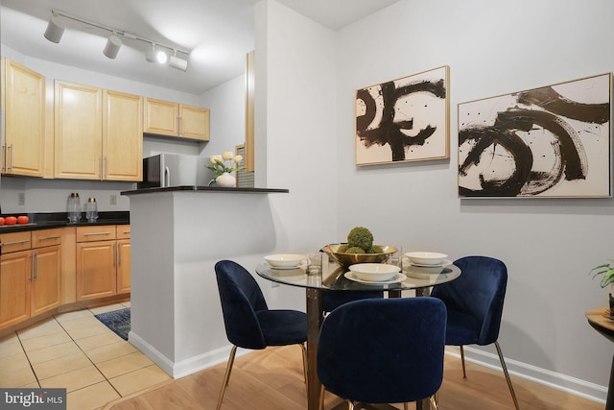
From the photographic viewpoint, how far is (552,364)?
225 centimetres

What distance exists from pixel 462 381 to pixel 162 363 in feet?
6.49

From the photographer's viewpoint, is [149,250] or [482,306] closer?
[482,306]

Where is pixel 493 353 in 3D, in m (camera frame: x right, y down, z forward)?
(1.28, 1.02, 2.49)

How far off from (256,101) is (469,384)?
256cm

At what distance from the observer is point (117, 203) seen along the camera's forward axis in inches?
188

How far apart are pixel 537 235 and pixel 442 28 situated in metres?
1.62

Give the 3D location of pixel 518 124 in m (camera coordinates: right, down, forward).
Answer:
(1.35, -0.51, 2.32)

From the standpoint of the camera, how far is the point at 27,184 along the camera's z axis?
13.4ft

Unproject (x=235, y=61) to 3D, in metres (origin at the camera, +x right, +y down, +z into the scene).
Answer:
(-0.84, -1.68, 4.27)

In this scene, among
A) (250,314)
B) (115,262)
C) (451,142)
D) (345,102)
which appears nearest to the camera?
(250,314)

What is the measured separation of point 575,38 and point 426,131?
1.00 metres

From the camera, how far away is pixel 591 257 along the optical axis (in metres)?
2.10

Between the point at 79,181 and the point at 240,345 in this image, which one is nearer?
the point at 240,345

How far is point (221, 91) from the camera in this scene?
5066 millimetres

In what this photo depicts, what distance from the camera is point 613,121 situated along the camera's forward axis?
6.57ft

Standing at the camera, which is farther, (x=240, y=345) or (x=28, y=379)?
(x=28, y=379)

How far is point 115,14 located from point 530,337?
409 centimetres

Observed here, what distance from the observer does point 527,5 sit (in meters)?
2.31

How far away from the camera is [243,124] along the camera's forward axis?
4684 millimetres

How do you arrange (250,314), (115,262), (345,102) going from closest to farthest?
(250,314)
(345,102)
(115,262)

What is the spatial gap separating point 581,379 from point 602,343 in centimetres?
26

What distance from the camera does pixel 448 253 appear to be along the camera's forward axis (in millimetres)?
2699
